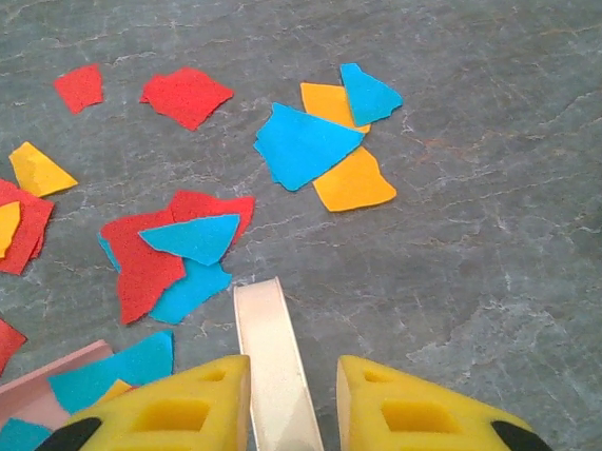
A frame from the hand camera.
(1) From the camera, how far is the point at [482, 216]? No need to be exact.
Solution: It's 29 cm away.
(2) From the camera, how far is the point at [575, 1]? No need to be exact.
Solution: It's 39 cm away.
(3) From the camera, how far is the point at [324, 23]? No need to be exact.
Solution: It's 38 cm away.
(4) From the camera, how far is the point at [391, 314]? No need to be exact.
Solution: It's 26 cm away.
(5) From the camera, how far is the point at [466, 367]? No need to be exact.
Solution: It's 25 cm away.
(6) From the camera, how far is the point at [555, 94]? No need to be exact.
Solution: It's 34 cm away.
